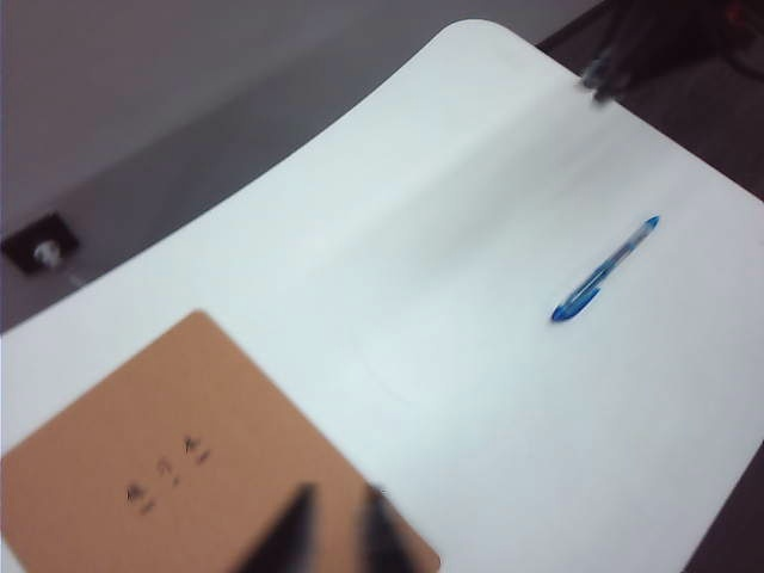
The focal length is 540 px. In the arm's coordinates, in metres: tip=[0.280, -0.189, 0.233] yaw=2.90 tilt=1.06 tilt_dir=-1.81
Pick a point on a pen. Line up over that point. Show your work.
Pen: at (587, 291)
Going straight down, the gripper lands: below the picture
Offset right in the picture ≈ 0.168 m
Offset up in the picture ≈ 0.220 m
Picture right, in the arm's axes = (cos(yaw), sin(yaw)) = (cos(2.90), sin(2.90)) = (-0.971, 0.239)
Picture up, in the arm's axes = (-sin(yaw), cos(yaw)) = (-0.239, -0.971)
Move = offset right × picture right + offset up × picture up = 0.168 × (-0.971, 0.239) + 0.220 × (-0.239, -0.971) = (-0.216, -0.173) m
Target = tip + move = (0.280, -0.189) + (-0.216, -0.173) = (0.064, -0.362) m
Length of the move = √((-0.216)² + (-0.173)²) = 0.277 m
Lined up before moving (within 0.02 m)? 0.277 ≥ 0.02, so no
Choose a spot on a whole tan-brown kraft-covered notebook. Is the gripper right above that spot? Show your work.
Whole tan-brown kraft-covered notebook: at (173, 466)
Going straight down, the gripper lands: below the picture
Offset right in the picture ≈ -0.137 m
Offset up in the picture ≈ 0.071 m
Picture right, in the arm's axes = (cos(yaw), sin(yaw)) = (cos(2.90), sin(2.90)) = (-0.971, 0.239)
Picture up, in the arm's axes = (-sin(yaw), cos(yaw)) = (-0.239, -0.971)
Move = offset right × picture right + offset up × picture up = -0.137 × (-0.971, 0.239) + 0.071 × (-0.239, -0.971) = (0.116, -0.102) m
Target = tip + move = (0.280, -0.189) + (0.116, -0.102) = (0.396, -0.291) m
Length of the move = √(0.116² + (-0.102)²) = 0.154 m
Lined up (within 0.02 m)? 0.154 ≥ 0.02, so no
